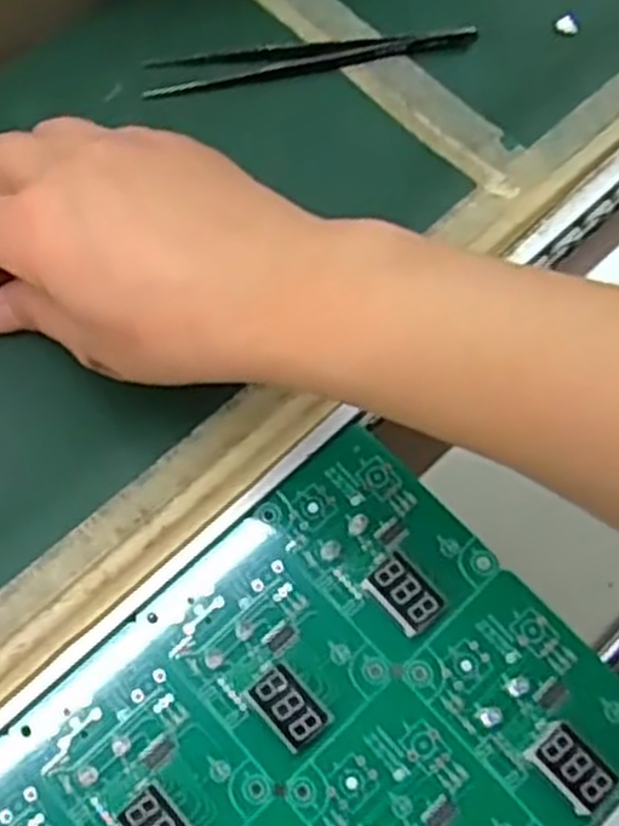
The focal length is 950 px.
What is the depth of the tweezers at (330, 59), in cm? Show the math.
Edge pixels: (143, 91), (479, 34)
Physical size across the line of sight: about 13.7 cm
Size in pixels = sqrt((479 - 143)^2 + (91 - 34)^2) = 341 px
Distance = focal length * physical size / size in pixels = 950 * 13.7 / 341 = 38.2 cm
